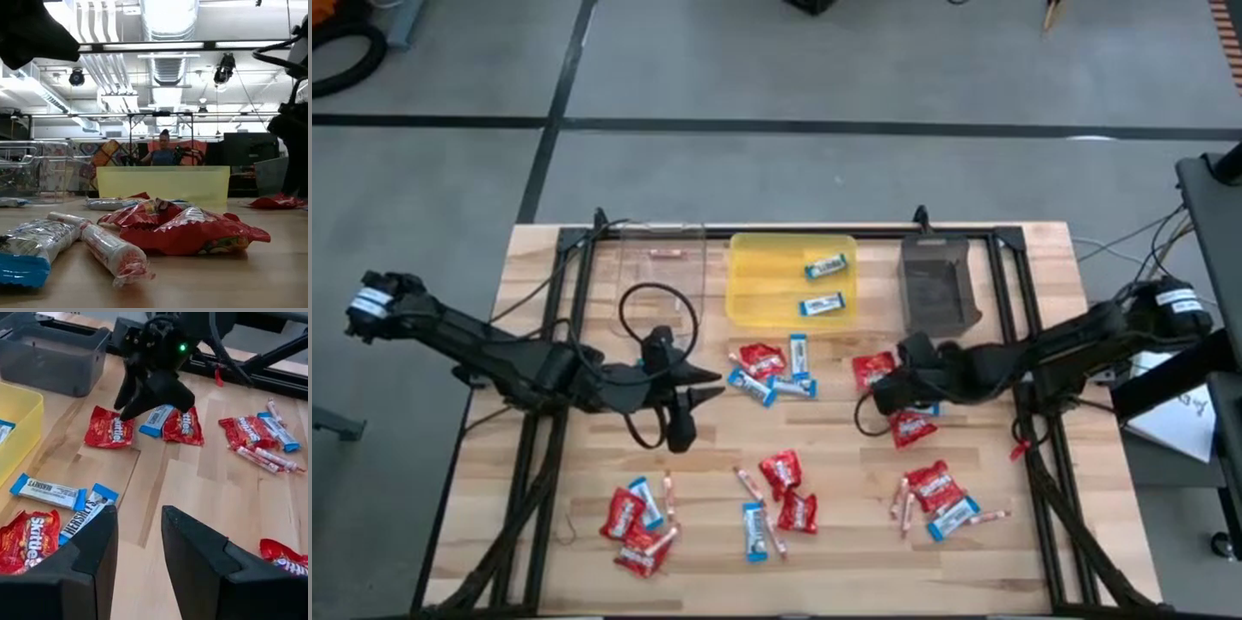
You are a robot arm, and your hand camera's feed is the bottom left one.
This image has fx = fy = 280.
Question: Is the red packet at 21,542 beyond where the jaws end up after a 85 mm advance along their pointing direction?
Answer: Yes.

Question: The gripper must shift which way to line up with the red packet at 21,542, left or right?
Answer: Left.

